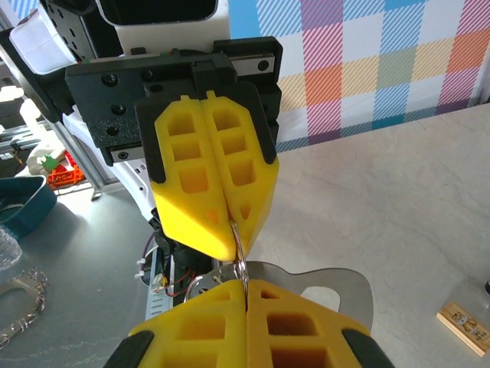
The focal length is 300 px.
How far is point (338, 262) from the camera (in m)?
0.496
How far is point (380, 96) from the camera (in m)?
0.752
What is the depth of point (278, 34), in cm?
62.3
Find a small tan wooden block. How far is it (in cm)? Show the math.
Position in the image: (475, 335)
Edge pixels: (458, 336), (474, 319)
Size in pixels = √((474 − 458)² + (336 − 319)²) = 23 px
True size ≈ 3.1 cm
Distance = focal length × true size / size in pixels = 300 × 3.1 / 23 = 40.4 cm
